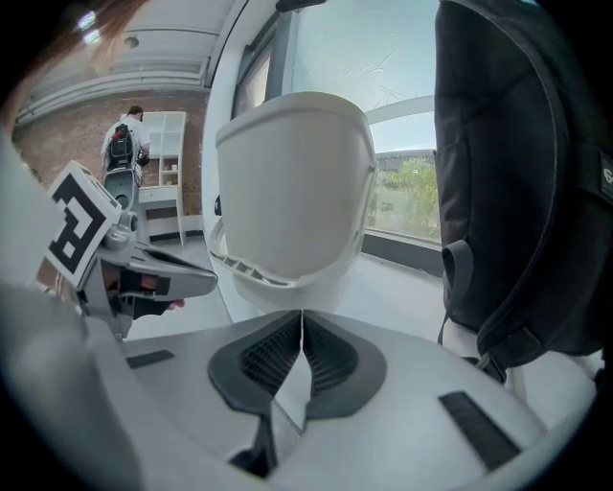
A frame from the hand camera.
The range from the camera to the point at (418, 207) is 0.306m.
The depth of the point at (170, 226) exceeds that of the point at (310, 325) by 1.623m.
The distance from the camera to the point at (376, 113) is 0.306m.
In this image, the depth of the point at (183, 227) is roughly 1.818m.
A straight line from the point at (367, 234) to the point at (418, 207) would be 0.151m long.
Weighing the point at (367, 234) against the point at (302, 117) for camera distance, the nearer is the point at (302, 117).
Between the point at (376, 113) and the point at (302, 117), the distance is 0.415m.
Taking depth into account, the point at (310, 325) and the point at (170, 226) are 2.619m apart.
